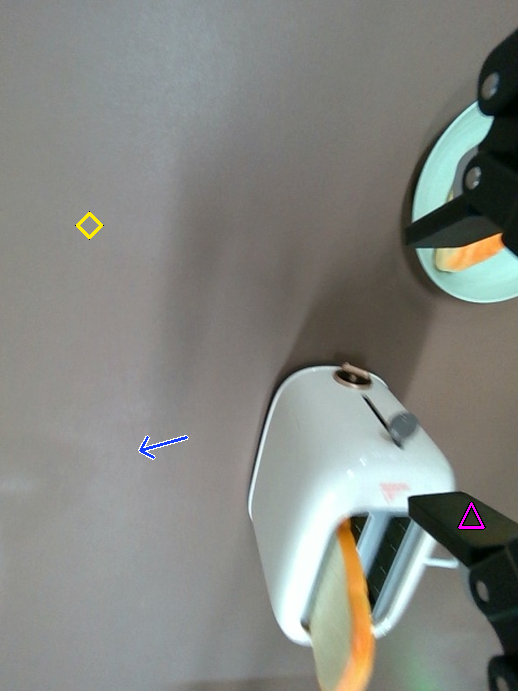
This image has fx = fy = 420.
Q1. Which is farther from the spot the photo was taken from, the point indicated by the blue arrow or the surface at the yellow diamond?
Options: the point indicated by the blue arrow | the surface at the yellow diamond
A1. the point indicated by the blue arrow

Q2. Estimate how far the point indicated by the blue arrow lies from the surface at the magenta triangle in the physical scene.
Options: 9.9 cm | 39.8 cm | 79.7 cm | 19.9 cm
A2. 39.8 cm

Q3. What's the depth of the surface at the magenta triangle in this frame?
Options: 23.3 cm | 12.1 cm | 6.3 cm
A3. 12.1 cm

